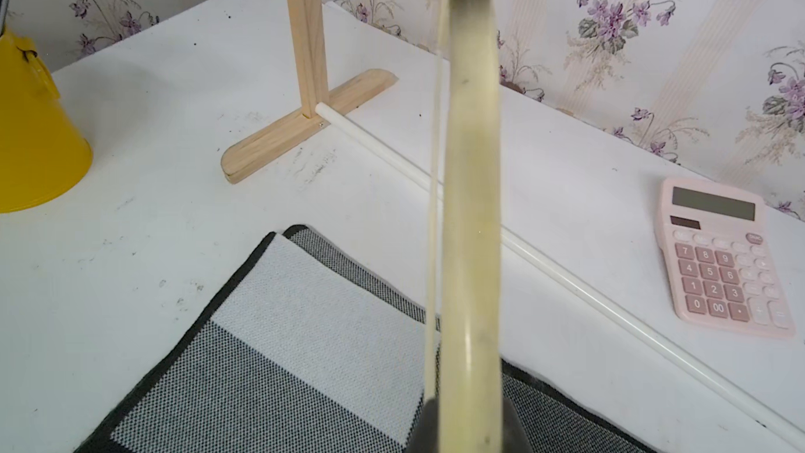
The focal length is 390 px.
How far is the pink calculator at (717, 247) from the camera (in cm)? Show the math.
True span ≈ 14.8 cm
Edges: (701, 179), (737, 330)
Span in pixels = sqrt((737 - 701)^2 + (330 - 179)^2) = 155 px
Distance from the camera = focal length * true span / span in pixels = 390 * 14.8 / 155 = 37.2 cm
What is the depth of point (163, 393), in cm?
24.9
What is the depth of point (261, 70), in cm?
47.4
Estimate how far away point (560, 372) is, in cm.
31.7
